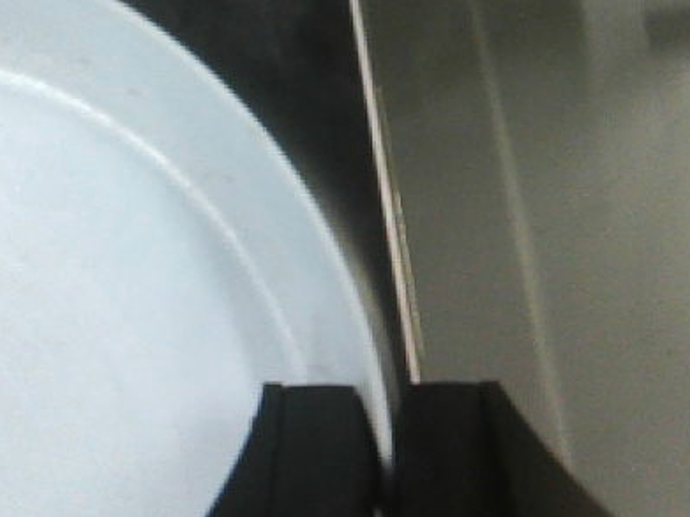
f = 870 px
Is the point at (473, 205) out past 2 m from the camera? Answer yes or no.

No.

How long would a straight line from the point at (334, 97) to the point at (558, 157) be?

Just about 88.7 cm.

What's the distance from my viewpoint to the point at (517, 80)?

That's 100.1 cm.

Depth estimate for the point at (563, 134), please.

Depth: 99.0 cm.

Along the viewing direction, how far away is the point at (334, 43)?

Around 13.7 cm.

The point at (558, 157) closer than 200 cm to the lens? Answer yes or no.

Yes.

